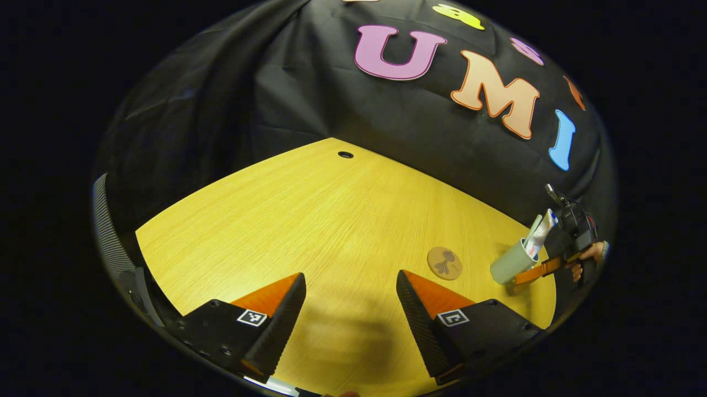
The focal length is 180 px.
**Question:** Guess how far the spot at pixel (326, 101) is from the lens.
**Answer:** 22.3 in

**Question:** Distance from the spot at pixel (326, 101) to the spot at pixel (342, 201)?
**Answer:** 19.4 in

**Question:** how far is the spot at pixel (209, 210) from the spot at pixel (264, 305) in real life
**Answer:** 10.1 in

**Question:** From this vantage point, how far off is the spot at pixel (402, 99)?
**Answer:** 19.3 in

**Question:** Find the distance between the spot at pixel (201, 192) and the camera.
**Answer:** 10.0 in

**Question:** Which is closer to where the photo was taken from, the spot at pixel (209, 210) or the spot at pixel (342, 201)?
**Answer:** The spot at pixel (209, 210)

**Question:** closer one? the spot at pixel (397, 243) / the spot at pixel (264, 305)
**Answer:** The spot at pixel (264, 305)

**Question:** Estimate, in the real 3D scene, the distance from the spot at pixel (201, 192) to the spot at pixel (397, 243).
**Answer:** 15.5 in

